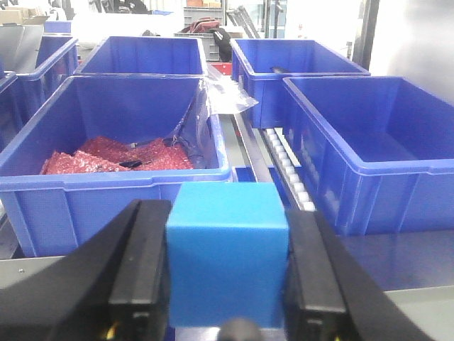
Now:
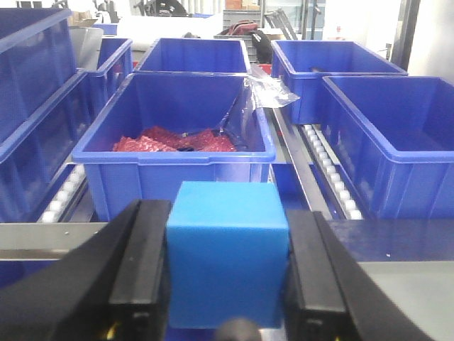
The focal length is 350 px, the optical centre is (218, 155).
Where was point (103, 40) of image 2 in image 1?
[43, 38]
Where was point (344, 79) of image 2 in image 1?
[305, 80]
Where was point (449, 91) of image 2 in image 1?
[412, 91]
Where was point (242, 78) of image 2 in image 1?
[197, 80]
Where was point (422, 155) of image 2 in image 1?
[390, 166]
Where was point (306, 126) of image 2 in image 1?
[268, 130]
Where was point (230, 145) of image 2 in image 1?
[184, 156]
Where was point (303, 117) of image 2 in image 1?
[264, 121]
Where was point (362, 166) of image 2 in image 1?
[326, 176]
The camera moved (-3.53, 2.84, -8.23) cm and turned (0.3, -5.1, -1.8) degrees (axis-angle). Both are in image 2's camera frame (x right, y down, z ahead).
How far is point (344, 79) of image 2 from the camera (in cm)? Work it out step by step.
Same point in image 1: (305, 80)
Lens distortion: small
With the camera's turn undone = (305, 80) rotated by (-0.3, 5.1, 1.8) degrees = (341, 83)
Parallax in y = 83 - 79 = 4 px, too small to triangulate
Estimated depth ≈ 97.7 cm
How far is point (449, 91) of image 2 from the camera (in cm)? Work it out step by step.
Same point in image 1: (412, 91)
Lens distortion: small
With the camera's turn undone = (412, 91) rotated by (-0.3, 5.1, 1.8) degrees = (457, 96)
Parallax in x = 457 - 449 = 8 px, too small to triangulate
Estimated depth ≈ 93.0 cm
